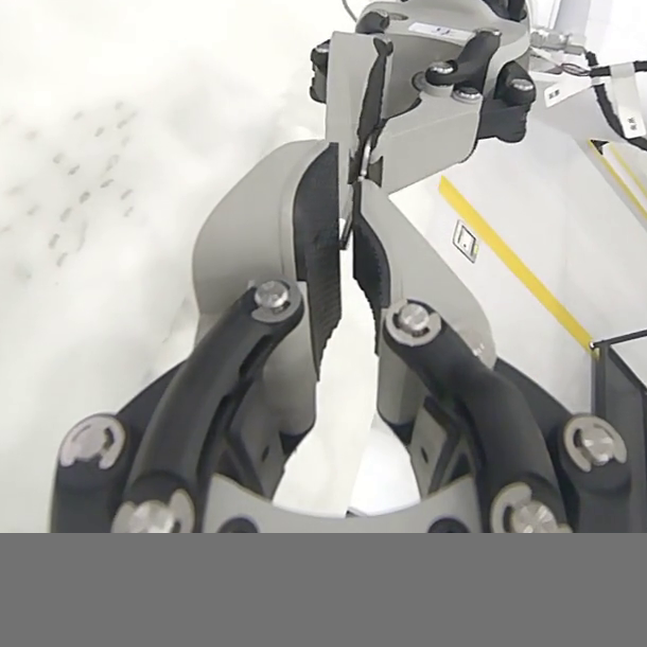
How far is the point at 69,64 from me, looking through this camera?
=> 0.292 m
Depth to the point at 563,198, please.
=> 2.624 m
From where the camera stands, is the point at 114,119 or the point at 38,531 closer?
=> The point at 38,531
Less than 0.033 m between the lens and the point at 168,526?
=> No
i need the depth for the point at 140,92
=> 0.319 m
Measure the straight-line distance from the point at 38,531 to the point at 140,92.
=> 0.240 m
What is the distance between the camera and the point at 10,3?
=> 0.277 m
